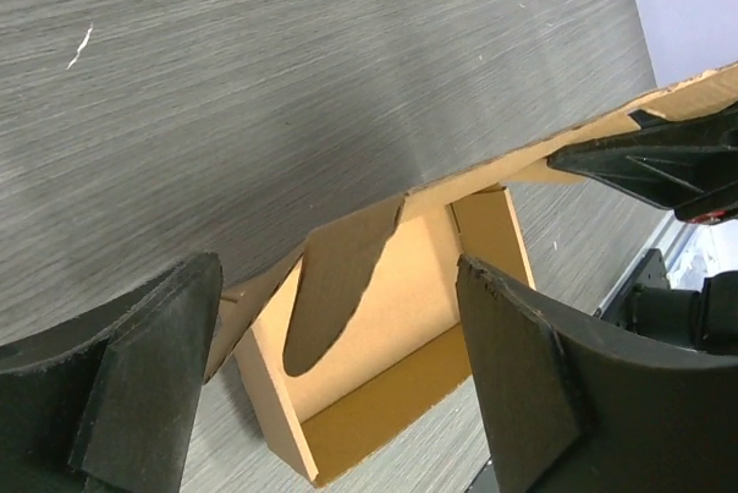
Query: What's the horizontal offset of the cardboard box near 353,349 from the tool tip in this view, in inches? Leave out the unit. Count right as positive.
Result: 0.3
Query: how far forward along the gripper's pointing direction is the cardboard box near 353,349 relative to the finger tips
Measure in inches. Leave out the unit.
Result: 1.5
